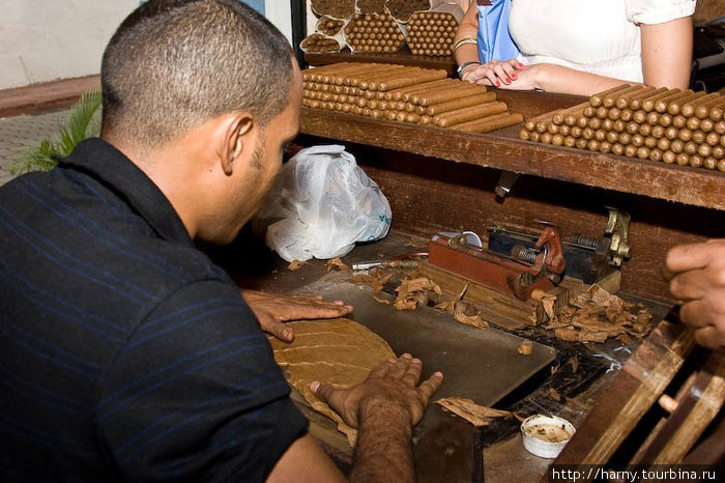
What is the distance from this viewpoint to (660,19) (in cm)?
264

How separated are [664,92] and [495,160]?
24.8 inches

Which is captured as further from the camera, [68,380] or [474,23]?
[474,23]

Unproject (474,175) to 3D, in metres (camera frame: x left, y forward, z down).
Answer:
(-0.54, 3.26, -0.31)

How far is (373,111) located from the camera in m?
2.98

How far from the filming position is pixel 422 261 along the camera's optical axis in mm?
3027

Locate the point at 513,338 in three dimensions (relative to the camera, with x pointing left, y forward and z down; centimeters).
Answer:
(-53, 239, 34)

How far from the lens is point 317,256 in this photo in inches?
128

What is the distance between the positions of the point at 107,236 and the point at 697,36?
4386mm

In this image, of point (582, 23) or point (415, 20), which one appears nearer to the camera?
point (582, 23)

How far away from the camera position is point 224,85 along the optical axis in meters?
1.39

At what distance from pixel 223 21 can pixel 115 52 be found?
233 mm

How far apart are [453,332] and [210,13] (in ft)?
4.74

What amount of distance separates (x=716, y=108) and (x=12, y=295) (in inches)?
79.9

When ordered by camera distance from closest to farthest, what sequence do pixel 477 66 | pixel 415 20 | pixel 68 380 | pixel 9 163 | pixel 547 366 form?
pixel 68 380 → pixel 547 366 → pixel 477 66 → pixel 415 20 → pixel 9 163

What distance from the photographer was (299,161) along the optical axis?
335cm

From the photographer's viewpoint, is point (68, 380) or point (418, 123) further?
point (418, 123)

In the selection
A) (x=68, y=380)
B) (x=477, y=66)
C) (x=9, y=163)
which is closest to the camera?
(x=68, y=380)

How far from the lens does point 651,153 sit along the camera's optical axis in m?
2.27

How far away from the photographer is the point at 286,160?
3.67 m

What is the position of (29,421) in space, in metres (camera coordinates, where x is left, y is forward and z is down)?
(0.59, 1.20, 0.32)

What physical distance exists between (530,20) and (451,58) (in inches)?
58.9

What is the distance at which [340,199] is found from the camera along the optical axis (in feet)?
10.9
